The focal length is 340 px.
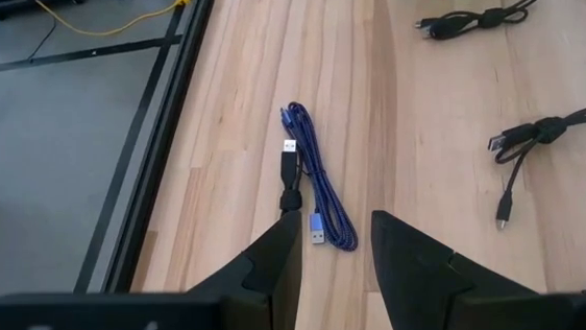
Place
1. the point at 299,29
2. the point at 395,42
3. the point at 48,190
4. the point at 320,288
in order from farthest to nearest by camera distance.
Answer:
the point at 48,190 → the point at 299,29 → the point at 395,42 → the point at 320,288

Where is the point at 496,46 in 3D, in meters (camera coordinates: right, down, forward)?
(0.212, -0.123, 0.340)

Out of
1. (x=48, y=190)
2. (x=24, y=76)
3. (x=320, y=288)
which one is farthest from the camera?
(x=24, y=76)

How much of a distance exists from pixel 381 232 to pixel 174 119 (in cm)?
40.0

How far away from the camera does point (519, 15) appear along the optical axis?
1.129 feet

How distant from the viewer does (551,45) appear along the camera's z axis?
321mm

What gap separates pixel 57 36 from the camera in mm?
2418

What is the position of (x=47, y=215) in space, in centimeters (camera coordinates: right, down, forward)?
(-120.8, 25.0, 169.9)

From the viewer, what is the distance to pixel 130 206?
1.281ft

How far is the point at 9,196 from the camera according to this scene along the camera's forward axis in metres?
1.849

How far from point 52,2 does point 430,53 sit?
3.065 m

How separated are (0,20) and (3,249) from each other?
212.0 cm

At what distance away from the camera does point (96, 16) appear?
7.735ft

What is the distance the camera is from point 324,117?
373mm

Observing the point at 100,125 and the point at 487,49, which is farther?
the point at 100,125

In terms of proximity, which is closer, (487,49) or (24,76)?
(487,49)

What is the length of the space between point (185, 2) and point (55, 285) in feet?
5.466

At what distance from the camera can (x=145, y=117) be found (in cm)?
177.0

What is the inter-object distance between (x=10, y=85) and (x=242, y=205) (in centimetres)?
275.8

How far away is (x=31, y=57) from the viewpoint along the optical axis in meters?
2.395

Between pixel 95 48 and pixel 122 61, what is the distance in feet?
1.036

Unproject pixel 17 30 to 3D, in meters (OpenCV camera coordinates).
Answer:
(-2.079, -1.010, 2.635)
